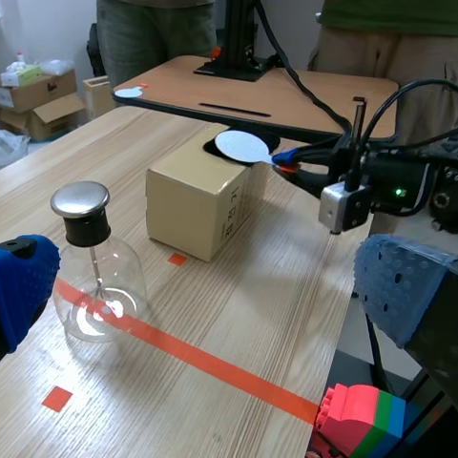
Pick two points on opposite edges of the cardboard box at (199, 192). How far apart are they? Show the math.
Real span: about 14.1 cm
Endpoints: (156, 240), (229, 160)
Span in pixels = sqrt((229 - 156)^2 + (240 - 160)^2) = 108 px
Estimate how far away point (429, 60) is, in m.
0.985
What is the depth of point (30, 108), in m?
2.116
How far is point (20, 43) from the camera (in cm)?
215.7
